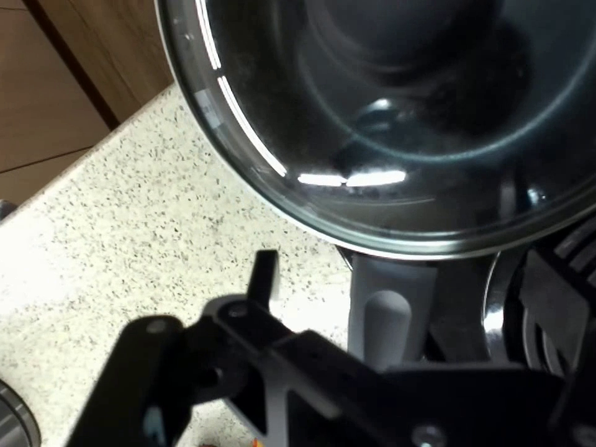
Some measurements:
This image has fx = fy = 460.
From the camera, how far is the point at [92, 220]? 43.9 centimetres
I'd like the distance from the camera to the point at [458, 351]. 30.0 centimetres
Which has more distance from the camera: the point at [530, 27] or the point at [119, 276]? The point at [119, 276]
